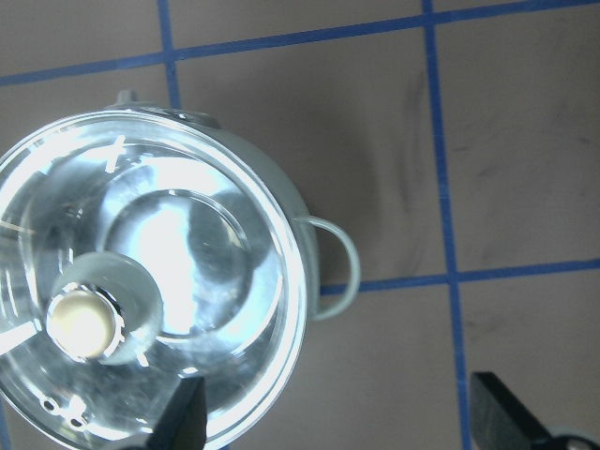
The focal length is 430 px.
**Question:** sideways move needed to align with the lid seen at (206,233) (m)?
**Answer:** My estimate is 0.096m to the left.

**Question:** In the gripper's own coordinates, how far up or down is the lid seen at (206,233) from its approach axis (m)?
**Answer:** It's 0.030m up.

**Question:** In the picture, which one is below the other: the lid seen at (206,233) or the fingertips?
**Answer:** The fingertips appear below the lid seen at (206,233) in the picture.

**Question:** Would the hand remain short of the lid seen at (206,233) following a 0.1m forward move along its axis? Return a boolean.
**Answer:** True

